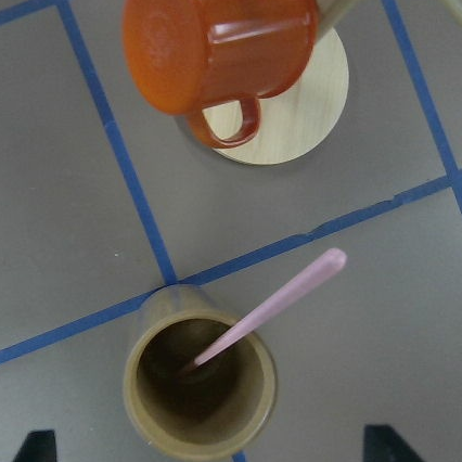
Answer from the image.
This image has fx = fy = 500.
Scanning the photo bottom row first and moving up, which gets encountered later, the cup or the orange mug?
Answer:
the orange mug
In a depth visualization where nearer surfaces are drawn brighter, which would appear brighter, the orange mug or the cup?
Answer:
the orange mug
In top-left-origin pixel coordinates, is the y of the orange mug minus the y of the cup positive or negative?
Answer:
negative
